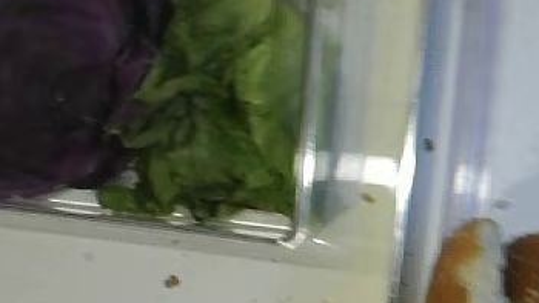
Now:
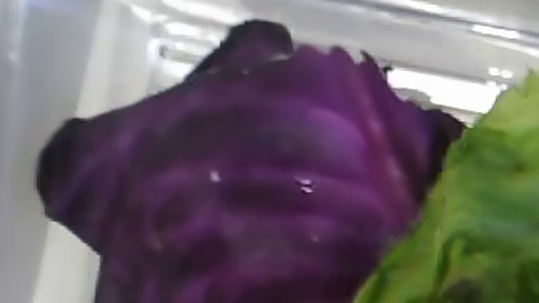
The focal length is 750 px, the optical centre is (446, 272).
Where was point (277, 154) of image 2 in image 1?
out of view
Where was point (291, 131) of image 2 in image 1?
out of view
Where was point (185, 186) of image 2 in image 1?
out of view
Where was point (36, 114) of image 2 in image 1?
out of view
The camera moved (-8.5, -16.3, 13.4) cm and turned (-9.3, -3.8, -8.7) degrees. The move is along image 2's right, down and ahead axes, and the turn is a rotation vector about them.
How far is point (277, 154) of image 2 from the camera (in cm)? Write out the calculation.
In image 1: out of view, so can't triangulate
Estimated depth: about 16.5 cm
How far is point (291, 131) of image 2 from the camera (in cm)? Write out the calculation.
In image 1: out of view, so can't triangulate
Estimated depth: about 16.6 cm
